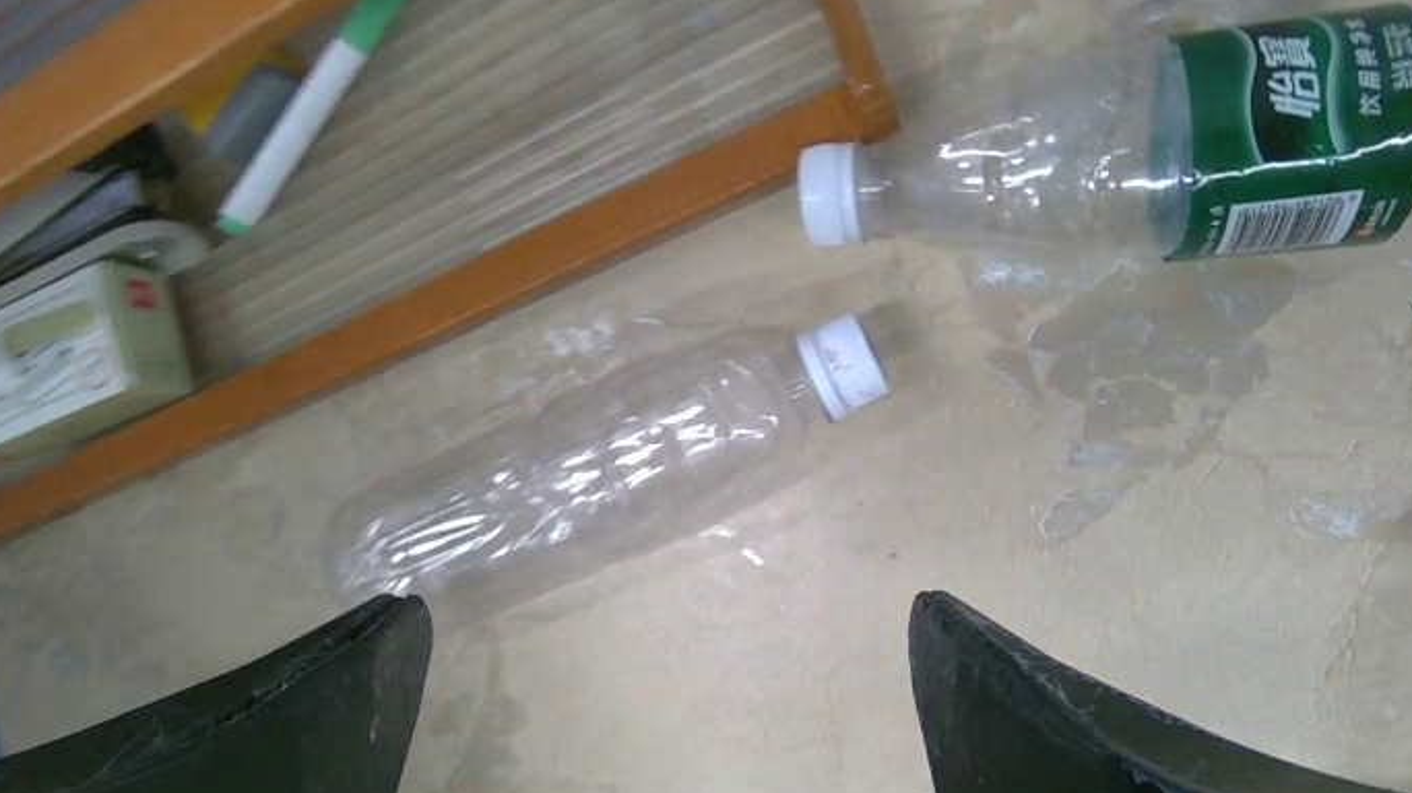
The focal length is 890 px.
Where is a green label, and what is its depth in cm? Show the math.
Location: (1307, 85)
Edge pixels: (1290, 22), (1308, 249)
Apparent size = sqrt((1308 - 1290)**2 + (249 - 22)**2) = 228 px
Actual size ~ 5.9 cm
Depth = focal length * actual size / apparent size = 890 * 5.9 / 228 = 23.0 cm
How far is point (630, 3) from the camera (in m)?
0.336
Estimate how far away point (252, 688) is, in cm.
9.7
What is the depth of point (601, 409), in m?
0.336
